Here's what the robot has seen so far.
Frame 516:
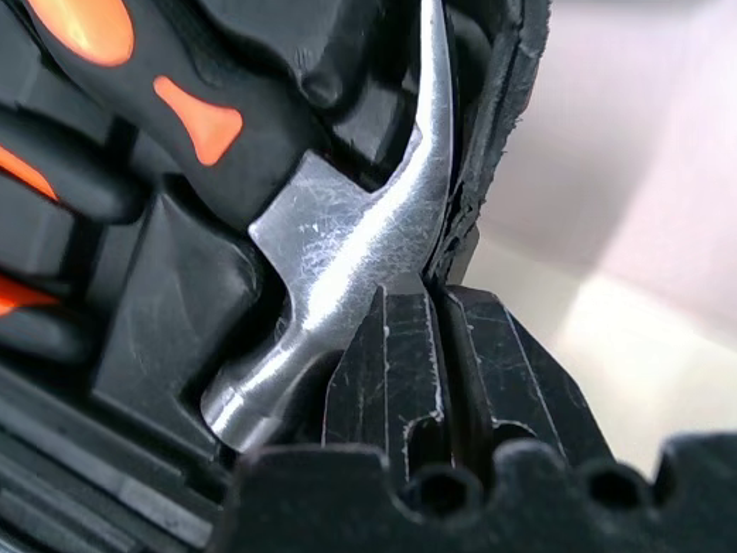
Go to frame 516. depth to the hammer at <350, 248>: 0.120 m
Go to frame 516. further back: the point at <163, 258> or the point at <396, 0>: the point at <163, 258>
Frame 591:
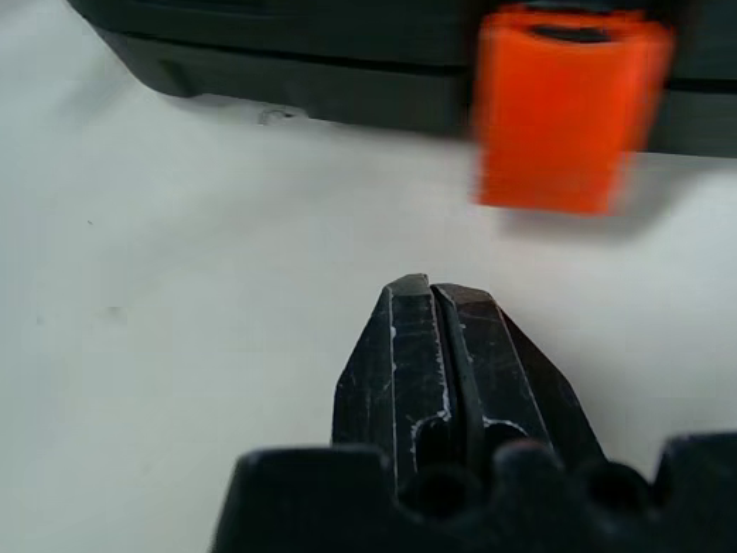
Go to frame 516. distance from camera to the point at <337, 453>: 0.061 m
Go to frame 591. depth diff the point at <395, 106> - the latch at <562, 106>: 0.039 m
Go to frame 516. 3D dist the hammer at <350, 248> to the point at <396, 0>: 0.051 m
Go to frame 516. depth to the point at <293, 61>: 0.113 m
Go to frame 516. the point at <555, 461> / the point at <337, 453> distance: 0.023 m
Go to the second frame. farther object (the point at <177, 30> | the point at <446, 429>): the point at <177, 30>
